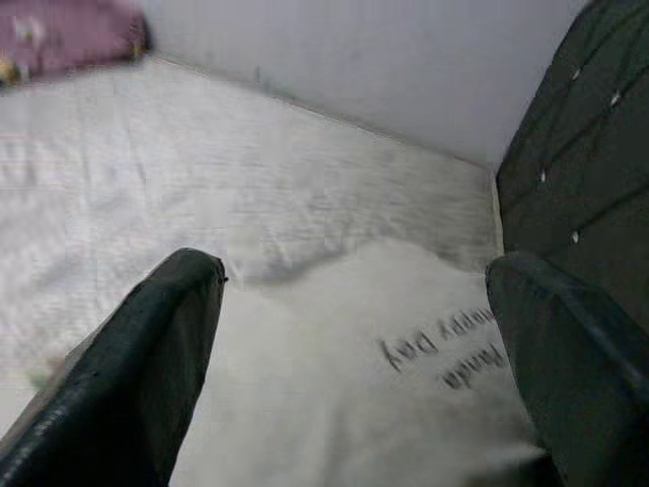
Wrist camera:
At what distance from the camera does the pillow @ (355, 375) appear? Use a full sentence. Measured from the camera, the pillow @ (355, 375) is 33.5 cm away.
